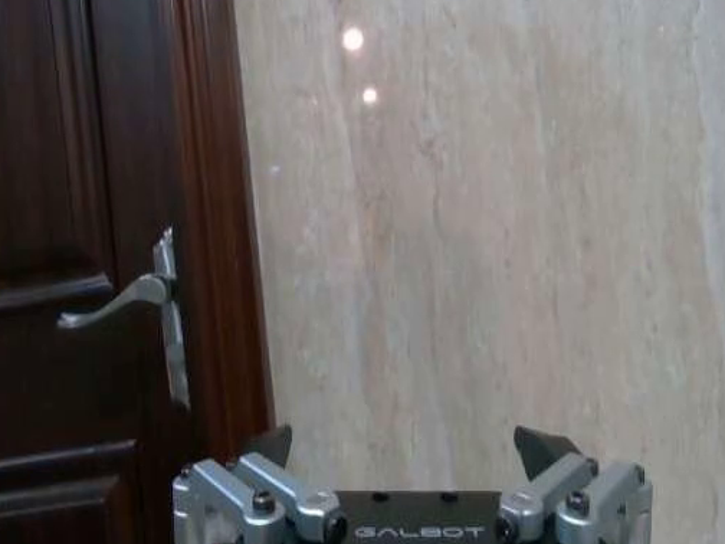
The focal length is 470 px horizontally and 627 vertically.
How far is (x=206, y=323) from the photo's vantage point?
0.383 metres

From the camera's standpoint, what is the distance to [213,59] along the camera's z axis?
0.376m

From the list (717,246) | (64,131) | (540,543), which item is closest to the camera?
(540,543)

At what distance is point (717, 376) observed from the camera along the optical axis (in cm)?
36.2

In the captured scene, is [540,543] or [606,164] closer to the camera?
[540,543]

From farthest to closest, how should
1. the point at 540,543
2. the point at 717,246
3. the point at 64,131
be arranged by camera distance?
the point at 64,131 → the point at 717,246 → the point at 540,543

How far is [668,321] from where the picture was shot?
365 millimetres

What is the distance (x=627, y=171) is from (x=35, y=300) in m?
0.592

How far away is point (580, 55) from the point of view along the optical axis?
1.216 ft

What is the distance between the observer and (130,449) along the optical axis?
1.666 feet

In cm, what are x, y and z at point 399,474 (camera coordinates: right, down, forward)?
(3.0, 12.5, 38.2)

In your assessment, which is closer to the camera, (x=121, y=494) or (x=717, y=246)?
(x=717, y=246)

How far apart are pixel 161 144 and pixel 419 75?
28.4 cm

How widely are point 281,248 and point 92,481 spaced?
1.045ft

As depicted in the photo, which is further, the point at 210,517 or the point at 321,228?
the point at 321,228

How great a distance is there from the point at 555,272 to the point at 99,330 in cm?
46.2

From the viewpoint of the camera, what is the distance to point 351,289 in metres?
0.385

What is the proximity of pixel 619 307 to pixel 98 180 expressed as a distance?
1.693 ft

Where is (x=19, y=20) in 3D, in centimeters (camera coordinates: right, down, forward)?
(-36.4, -19.9, 51.0)

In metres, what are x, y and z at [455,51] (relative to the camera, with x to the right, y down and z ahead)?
(0.075, -0.134, 0.378)

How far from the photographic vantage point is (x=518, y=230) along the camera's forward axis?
0.374m

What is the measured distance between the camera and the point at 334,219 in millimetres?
386

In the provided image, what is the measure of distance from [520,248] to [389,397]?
140 millimetres
